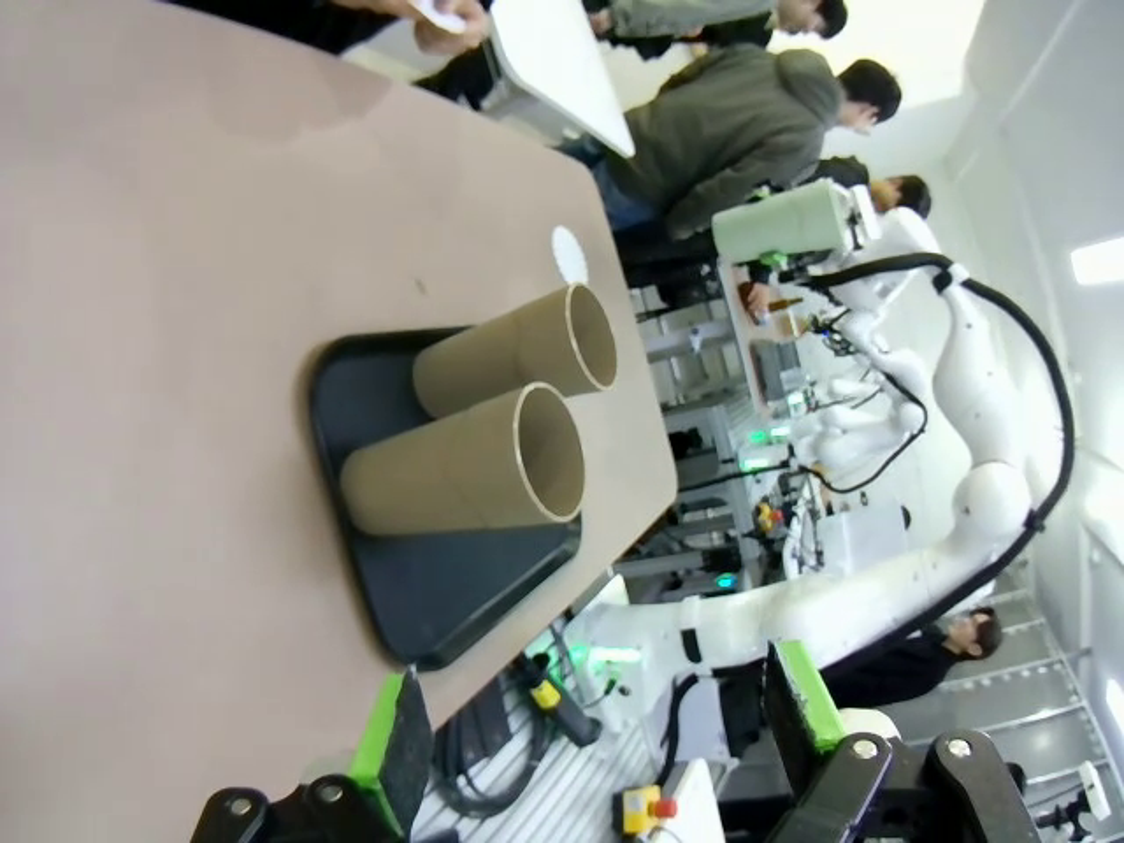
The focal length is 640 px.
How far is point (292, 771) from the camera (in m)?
0.319
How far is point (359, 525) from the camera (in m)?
0.402
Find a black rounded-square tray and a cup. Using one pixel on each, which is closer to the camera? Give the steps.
Black rounded-square tray: pixel (434, 592), depth: about 46.3 cm
Cup: pixel (497, 464), depth: about 33.2 cm
Comparison: 33.2 < 46.3
Closer to the camera: cup
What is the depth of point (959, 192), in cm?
403.3
